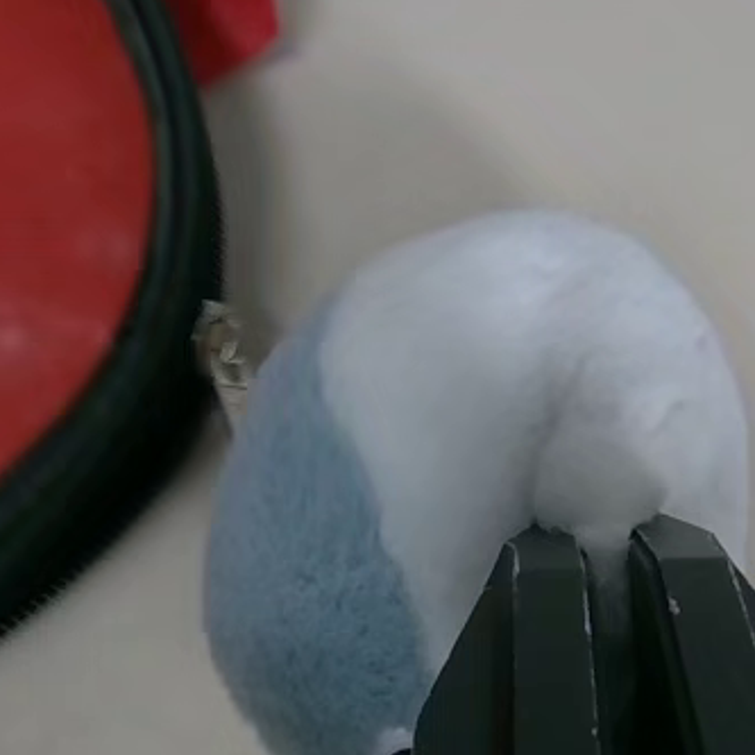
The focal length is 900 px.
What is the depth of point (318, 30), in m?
0.187
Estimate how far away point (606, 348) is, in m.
0.099
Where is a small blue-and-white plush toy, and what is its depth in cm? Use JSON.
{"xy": [459, 409], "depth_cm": 9.7}
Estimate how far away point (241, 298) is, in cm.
17.1
